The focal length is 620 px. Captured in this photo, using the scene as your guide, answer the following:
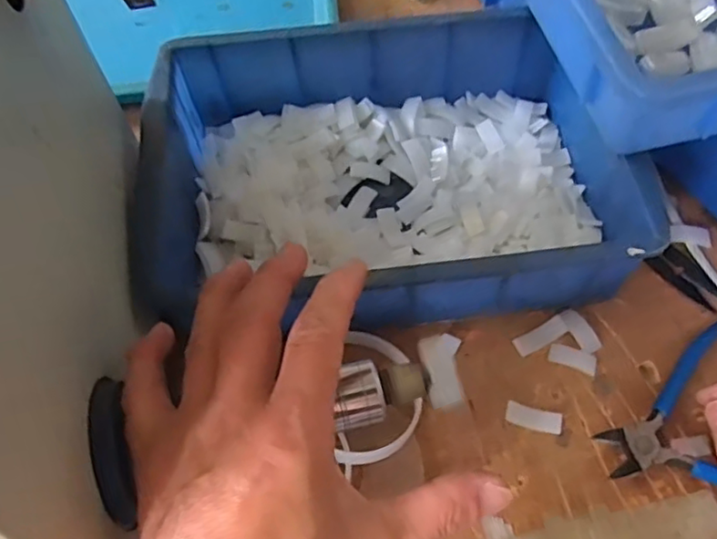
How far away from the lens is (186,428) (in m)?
0.229

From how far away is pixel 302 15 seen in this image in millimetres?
551

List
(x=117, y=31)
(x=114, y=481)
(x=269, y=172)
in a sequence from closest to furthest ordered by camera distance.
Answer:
1. (x=114, y=481)
2. (x=269, y=172)
3. (x=117, y=31)

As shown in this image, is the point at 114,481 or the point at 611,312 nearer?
the point at 114,481

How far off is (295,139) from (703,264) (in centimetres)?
29.9

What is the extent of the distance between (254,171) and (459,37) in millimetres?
172

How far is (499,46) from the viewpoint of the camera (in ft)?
1.480

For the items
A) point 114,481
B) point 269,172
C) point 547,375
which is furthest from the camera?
point 269,172

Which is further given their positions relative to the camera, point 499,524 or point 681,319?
point 681,319

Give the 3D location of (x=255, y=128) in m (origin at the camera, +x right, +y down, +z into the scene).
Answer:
(-0.075, -0.103, 0.464)

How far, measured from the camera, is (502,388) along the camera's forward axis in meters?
0.383

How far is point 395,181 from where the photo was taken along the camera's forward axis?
457mm

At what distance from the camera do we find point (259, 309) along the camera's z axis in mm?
242

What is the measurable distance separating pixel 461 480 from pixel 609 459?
0.171 metres

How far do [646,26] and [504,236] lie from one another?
0.165 m

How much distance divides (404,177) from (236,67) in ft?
0.458

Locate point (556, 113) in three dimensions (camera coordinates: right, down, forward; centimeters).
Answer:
(15.0, -11.8, 47.2)

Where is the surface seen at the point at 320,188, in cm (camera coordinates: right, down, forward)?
(-2.7, -5.7, 44.0)

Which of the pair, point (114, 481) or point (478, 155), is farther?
point (478, 155)

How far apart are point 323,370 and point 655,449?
22.1cm

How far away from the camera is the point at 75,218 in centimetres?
28.1

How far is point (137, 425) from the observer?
242mm

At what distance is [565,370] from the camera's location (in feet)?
1.258
